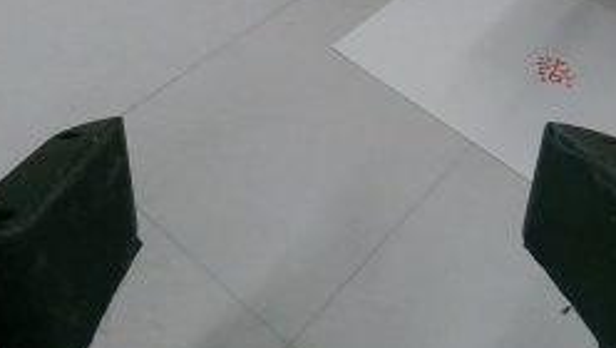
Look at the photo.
Estimate the camera's range to the spot at pixel (x=423, y=282).
(A) 31.4 cm (B) 15.5 cm

(B)

Report the depth value at the spot at pixel (x=16, y=65).
(A) 9.2 cm (B) 18.7 cm

(B)

Between the spot at pixel (x=418, y=279) and the spot at pixel (x=267, y=249), what's the distance?
(A) 0.6 cm (B) 2.3 cm (C) 4.5 cm (D) 1.2 cm

(C)

Estimate the camera's range to the spot at pixel (x=267, y=249).
(A) 22.1 cm (B) 44.4 cm (C) 31.3 cm (D) 15.6 cm

(D)

distance camera the spot at pixel (x=214, y=237)
(A) 15.7 cm (B) 27.2 cm (C) 47.3 cm (D) 9.0 cm

(A)

